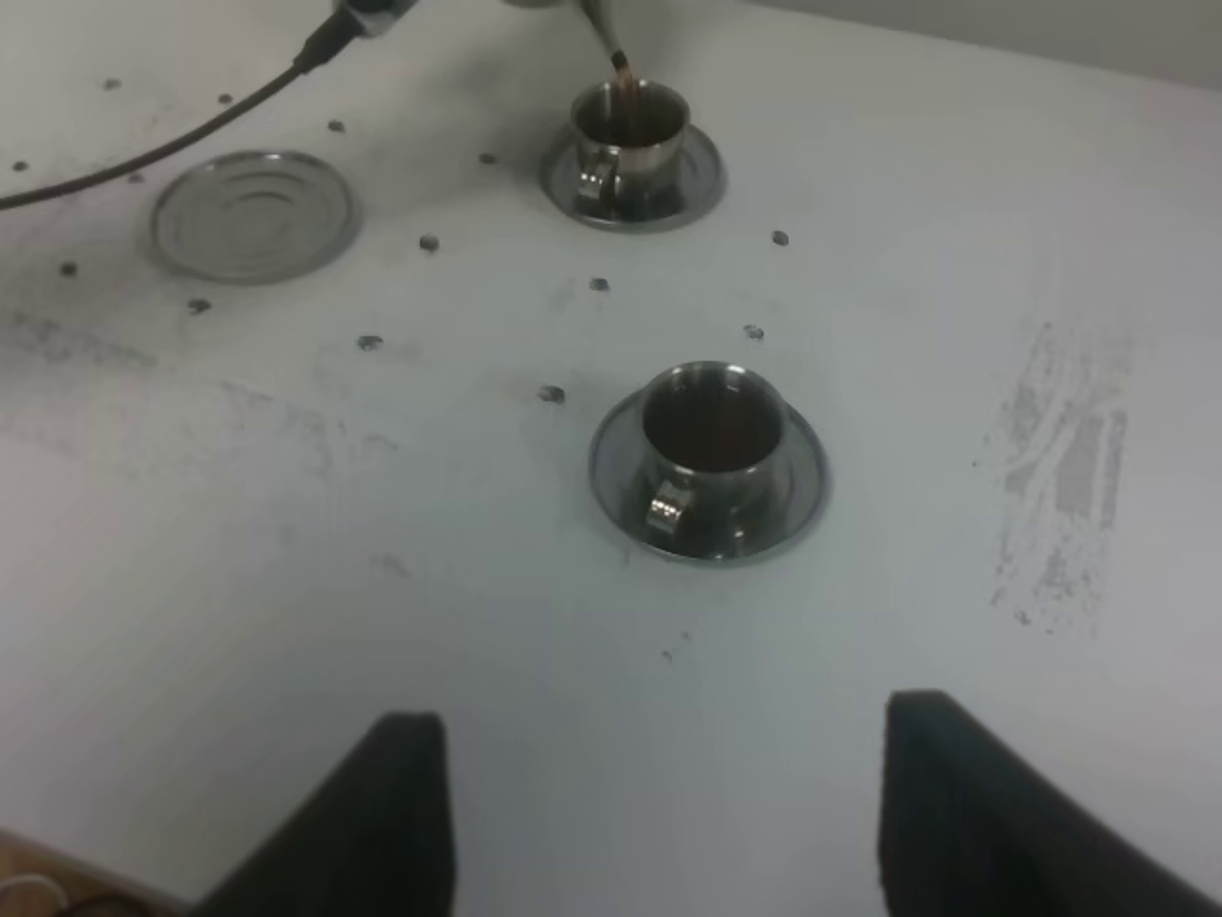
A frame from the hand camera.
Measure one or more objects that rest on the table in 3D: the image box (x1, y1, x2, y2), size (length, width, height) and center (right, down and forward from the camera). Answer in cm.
metal saucer: [588, 392, 831, 565], [9.6, 7.0, 1.5], [3.9, 0.9, 45.5] cm

